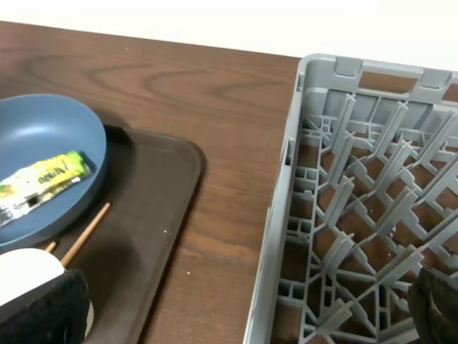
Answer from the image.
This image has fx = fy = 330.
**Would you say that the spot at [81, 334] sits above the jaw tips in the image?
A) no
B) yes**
A

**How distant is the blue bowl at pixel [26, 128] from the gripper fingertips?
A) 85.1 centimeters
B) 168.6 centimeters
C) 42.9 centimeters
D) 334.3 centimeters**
C

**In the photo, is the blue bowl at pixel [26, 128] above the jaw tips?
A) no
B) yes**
B

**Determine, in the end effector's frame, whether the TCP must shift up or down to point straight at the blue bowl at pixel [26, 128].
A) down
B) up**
A

